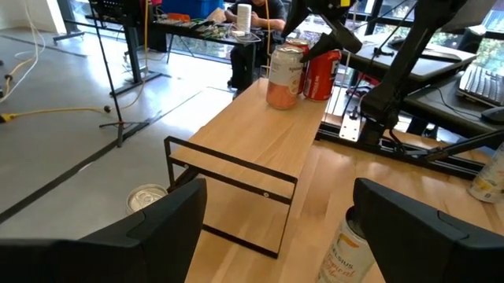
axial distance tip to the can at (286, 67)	430 mm
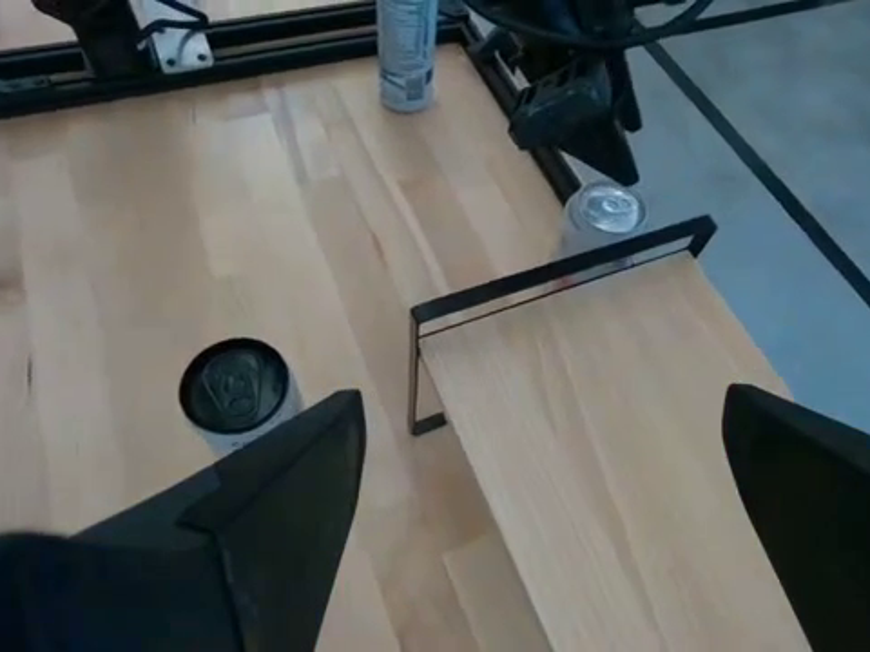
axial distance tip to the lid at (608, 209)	346 mm
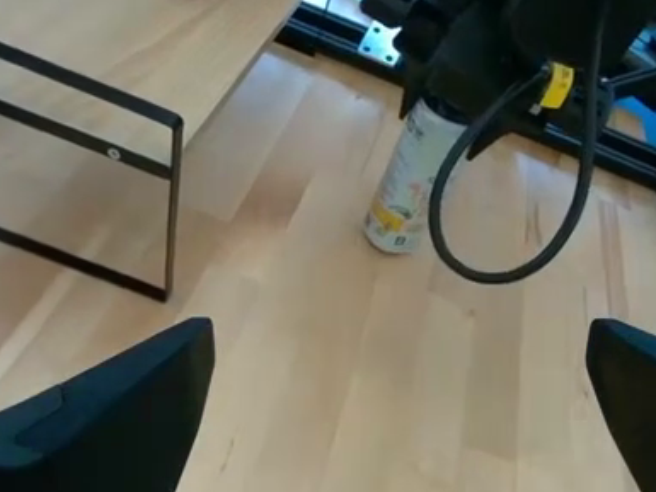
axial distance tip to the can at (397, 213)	363 mm
